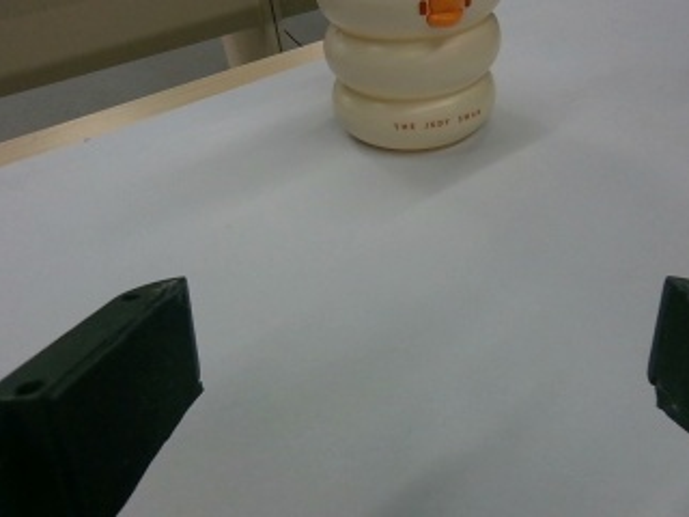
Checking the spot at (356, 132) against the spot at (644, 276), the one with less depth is the spot at (644, 276).
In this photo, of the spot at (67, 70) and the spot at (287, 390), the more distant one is the spot at (67, 70).
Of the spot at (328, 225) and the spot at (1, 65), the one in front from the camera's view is the spot at (328, 225).
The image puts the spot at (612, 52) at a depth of 0.363 m.
